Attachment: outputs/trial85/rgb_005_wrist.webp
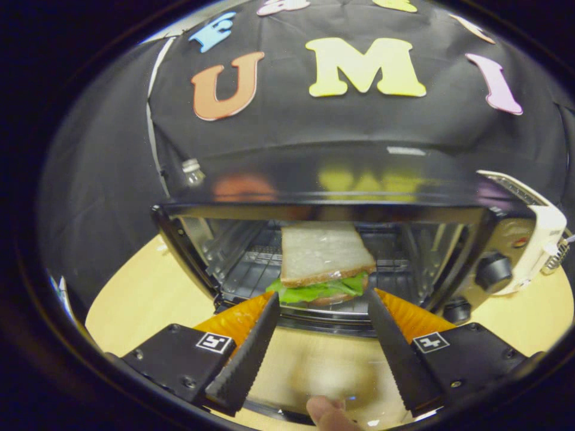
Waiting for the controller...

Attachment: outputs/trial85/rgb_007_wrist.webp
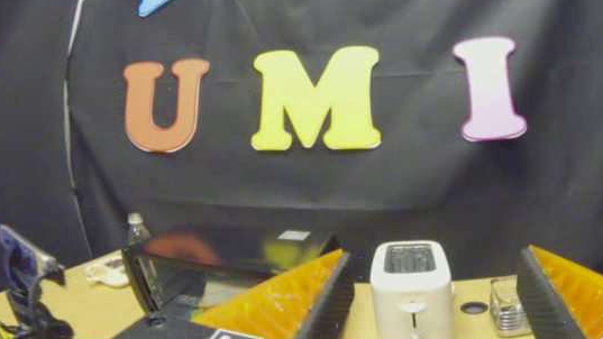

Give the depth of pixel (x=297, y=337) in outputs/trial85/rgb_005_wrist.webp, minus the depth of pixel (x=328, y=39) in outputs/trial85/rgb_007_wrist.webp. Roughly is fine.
-70 centimetres

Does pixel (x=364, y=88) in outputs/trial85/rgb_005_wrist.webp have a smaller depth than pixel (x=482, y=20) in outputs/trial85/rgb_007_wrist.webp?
yep

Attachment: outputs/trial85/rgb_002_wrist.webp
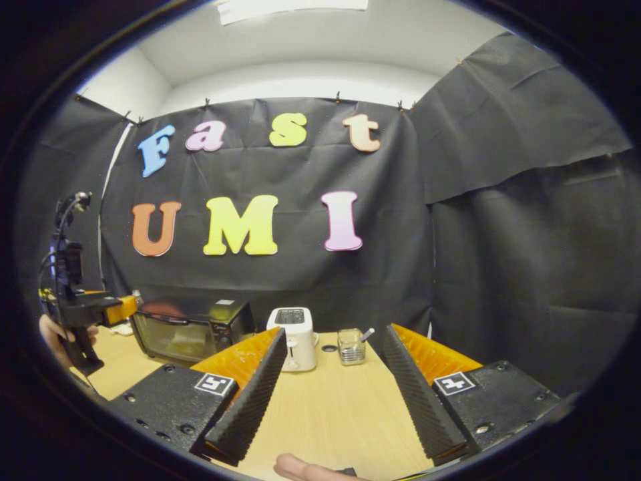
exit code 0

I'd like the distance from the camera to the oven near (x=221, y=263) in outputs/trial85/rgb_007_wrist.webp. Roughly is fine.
55 centimetres

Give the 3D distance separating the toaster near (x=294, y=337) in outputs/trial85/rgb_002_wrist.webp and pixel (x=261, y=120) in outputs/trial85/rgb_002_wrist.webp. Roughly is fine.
114 centimetres

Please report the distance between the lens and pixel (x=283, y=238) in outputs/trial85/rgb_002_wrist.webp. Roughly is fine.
93 centimetres

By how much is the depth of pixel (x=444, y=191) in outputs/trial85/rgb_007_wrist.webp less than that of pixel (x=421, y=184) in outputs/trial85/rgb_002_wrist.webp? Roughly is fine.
15 centimetres

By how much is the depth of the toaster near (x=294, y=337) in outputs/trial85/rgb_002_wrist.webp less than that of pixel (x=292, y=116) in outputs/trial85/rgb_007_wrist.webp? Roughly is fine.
44 centimetres

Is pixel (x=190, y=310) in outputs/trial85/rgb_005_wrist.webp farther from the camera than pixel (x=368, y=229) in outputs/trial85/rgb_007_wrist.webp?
nope

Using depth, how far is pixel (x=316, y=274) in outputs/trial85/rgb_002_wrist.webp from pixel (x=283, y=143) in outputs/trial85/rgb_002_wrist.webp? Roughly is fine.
74 centimetres

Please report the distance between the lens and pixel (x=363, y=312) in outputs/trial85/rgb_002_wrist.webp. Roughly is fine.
93 centimetres

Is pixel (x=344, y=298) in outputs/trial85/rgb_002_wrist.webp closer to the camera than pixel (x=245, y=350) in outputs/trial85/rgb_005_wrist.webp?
nope

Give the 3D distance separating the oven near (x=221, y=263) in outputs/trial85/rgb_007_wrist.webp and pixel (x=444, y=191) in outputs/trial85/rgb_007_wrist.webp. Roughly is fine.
58 centimetres

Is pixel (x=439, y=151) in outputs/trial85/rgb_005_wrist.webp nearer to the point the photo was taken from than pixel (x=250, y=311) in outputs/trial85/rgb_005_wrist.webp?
nope

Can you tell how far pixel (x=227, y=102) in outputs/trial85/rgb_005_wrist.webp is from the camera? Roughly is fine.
51 centimetres

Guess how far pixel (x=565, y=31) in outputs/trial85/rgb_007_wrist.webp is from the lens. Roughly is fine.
70 centimetres

